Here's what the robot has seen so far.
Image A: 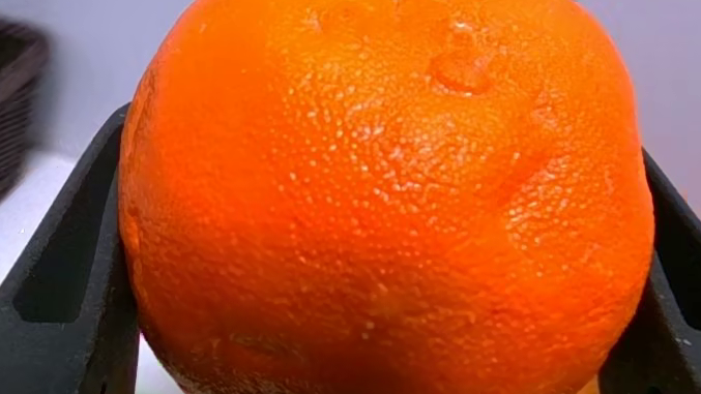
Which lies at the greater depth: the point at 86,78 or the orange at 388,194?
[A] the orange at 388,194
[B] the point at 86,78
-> [B]
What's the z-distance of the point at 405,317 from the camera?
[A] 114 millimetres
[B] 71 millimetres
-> [B]
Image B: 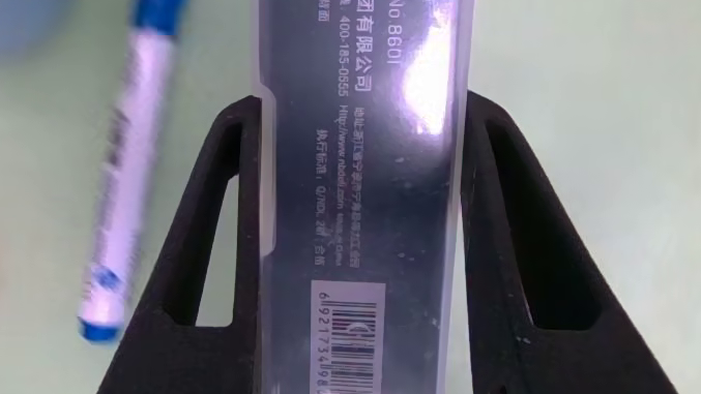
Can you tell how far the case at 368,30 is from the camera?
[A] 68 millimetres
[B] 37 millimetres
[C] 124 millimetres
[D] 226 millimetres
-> [C]
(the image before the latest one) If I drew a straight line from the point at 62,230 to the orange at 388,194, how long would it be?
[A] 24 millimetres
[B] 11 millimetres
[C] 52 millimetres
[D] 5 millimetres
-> [C]
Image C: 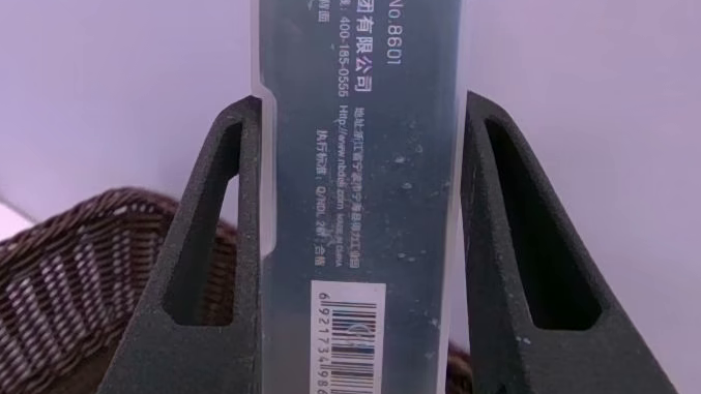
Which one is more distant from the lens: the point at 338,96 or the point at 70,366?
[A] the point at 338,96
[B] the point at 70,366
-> [B]
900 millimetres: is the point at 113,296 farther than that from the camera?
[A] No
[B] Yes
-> [A]
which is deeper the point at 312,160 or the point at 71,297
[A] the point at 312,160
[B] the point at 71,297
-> [B]
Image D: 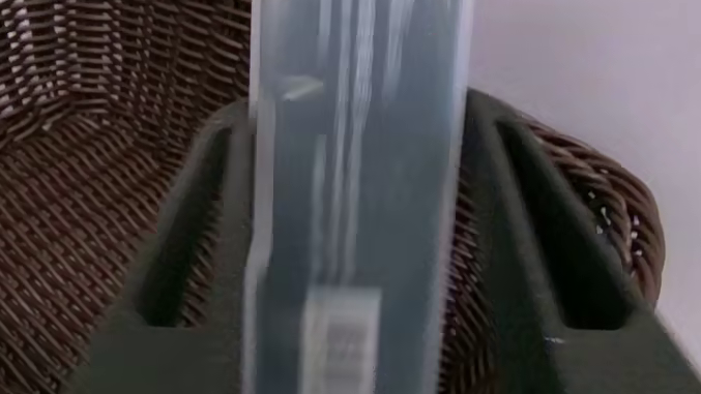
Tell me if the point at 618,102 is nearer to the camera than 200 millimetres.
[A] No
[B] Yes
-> [A]
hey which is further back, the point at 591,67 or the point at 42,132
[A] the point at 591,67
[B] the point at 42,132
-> [B]
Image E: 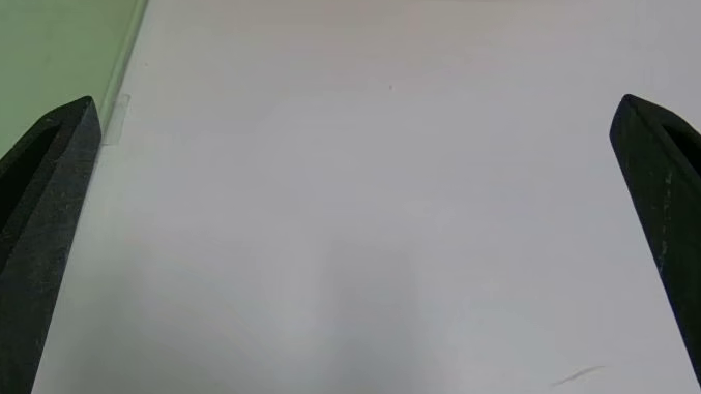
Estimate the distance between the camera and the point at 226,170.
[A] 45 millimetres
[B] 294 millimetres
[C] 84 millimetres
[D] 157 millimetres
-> [B]
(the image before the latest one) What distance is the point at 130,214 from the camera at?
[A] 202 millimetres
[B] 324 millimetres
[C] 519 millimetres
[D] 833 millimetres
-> [B]
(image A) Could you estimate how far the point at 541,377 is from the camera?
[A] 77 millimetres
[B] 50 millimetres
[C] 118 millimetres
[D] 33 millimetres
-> [A]
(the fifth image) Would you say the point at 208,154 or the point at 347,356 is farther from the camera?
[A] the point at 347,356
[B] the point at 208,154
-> [B]
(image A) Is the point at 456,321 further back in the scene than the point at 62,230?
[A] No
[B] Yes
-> [A]
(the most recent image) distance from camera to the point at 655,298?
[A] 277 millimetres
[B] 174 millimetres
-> [A]
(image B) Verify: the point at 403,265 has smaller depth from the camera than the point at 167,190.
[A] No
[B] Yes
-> [B]
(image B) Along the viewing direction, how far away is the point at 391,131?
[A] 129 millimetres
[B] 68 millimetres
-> [A]
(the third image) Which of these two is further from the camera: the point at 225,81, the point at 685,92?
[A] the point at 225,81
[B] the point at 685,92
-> [A]
